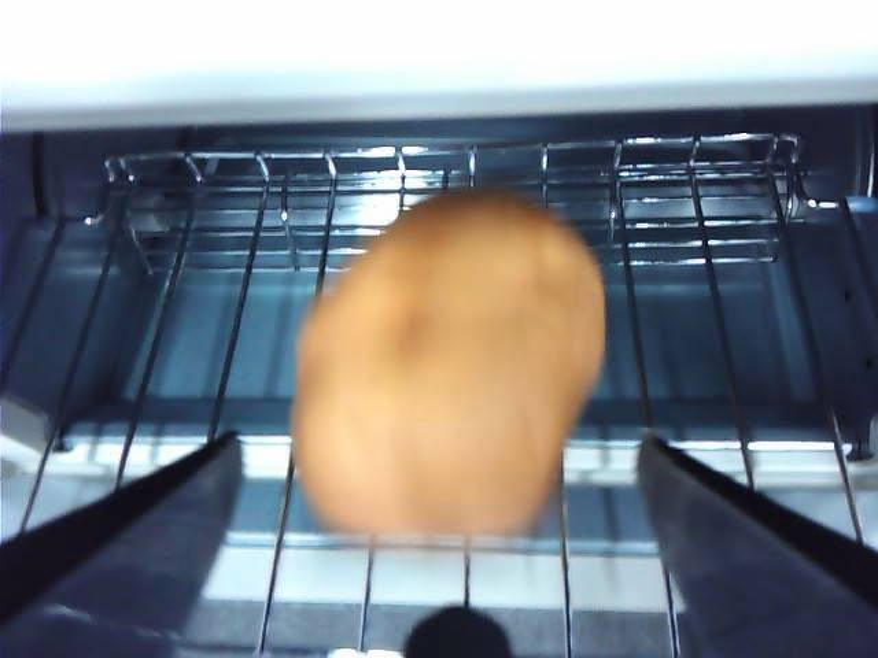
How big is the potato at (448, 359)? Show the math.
True size ~ 7.1 cm
Opposite edges: (448, 195), (448, 532)
Size in pixels = 532 - 195 = 337 px
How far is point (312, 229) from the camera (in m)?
0.259
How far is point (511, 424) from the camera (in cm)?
11.2
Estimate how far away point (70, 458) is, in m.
0.202
